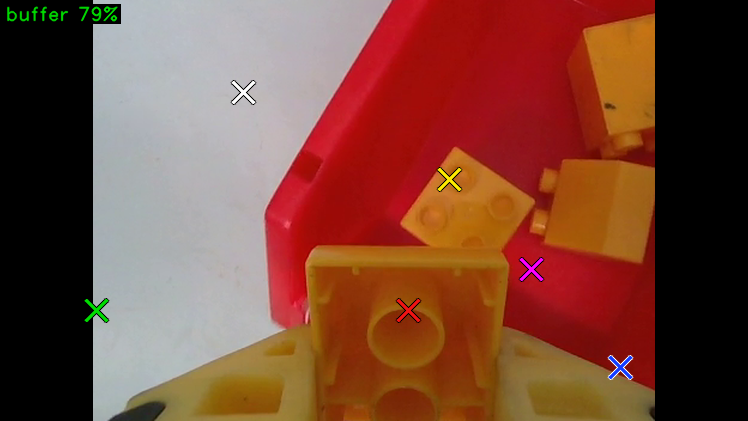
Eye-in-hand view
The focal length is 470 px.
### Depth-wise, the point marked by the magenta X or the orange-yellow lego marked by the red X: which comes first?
the orange-yellow lego marked by the red X

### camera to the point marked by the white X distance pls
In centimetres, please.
21.6 centimetres

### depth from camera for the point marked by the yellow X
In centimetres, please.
15.1 centimetres

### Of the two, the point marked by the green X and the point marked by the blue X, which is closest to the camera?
the point marked by the blue X

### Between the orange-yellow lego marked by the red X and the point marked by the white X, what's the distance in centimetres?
16.7 centimetres

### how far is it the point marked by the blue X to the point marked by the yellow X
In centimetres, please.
8.0 centimetres

